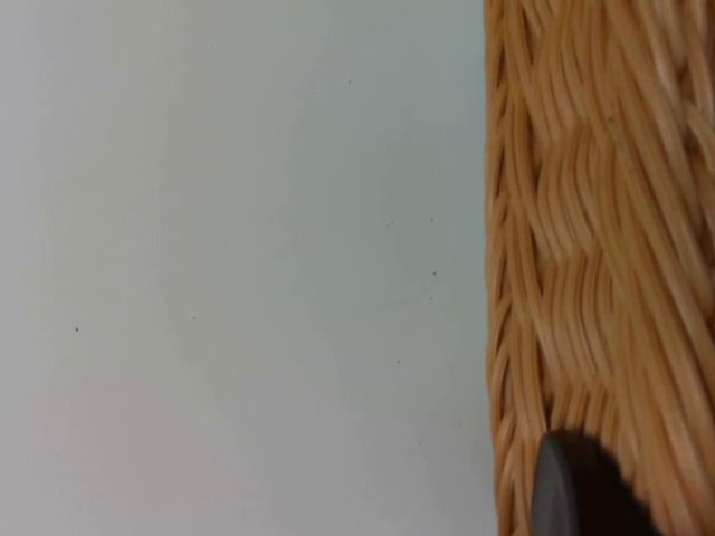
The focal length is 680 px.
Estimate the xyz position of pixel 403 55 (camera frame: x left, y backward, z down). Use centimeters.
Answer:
(-1.6, -26.4, -8.6)

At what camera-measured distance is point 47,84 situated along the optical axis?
0.23 metres

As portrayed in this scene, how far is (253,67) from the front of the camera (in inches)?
10.09

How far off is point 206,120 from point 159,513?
13.6cm

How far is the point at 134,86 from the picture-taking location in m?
0.24

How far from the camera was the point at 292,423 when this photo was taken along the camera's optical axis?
24.8 cm

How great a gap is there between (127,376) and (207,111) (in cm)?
9.8

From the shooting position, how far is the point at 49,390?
0.716ft

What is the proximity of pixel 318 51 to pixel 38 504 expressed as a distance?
0.600 ft

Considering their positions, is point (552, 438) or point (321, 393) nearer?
point (552, 438)

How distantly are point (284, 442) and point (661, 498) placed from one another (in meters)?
0.16

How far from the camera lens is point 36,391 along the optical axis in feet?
0.71

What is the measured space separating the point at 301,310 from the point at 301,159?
0.06m

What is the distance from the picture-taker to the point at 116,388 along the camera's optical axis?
22.6 centimetres

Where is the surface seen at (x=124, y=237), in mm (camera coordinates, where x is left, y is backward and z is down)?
(80, -232, -15)

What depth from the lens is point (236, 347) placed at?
0.24m

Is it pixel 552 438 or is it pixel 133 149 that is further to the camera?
pixel 133 149

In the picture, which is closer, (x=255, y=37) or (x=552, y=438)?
(x=552, y=438)

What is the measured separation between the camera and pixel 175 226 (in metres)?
0.24

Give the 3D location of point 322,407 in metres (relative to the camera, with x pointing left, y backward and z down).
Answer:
(0.015, -0.252, 0.047)

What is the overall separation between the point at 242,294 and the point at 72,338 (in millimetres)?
58
